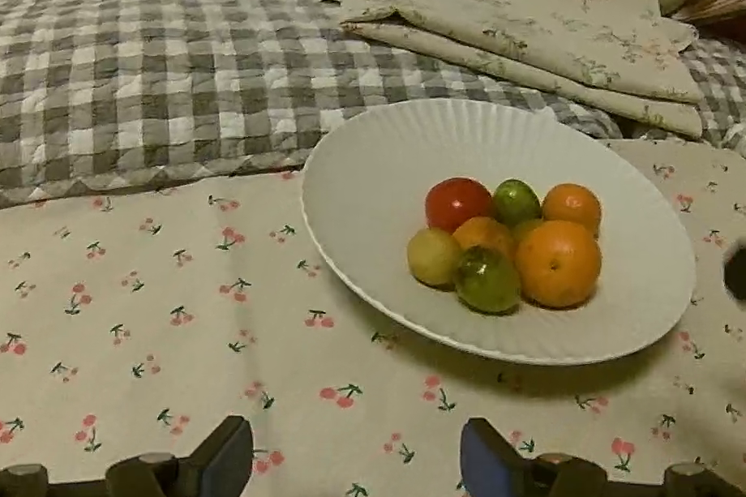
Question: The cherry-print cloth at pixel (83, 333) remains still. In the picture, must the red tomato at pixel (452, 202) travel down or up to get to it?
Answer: Down.

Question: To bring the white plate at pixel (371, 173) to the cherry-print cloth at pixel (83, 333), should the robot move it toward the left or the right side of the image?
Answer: Left.

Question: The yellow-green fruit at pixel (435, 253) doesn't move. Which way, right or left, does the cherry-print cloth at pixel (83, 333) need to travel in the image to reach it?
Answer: Right.

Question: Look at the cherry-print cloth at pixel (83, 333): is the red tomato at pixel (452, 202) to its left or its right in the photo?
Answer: Right.

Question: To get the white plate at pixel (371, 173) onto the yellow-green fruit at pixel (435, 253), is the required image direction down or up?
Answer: Down.

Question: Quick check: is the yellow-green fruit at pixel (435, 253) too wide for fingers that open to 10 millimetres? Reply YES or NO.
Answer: YES.

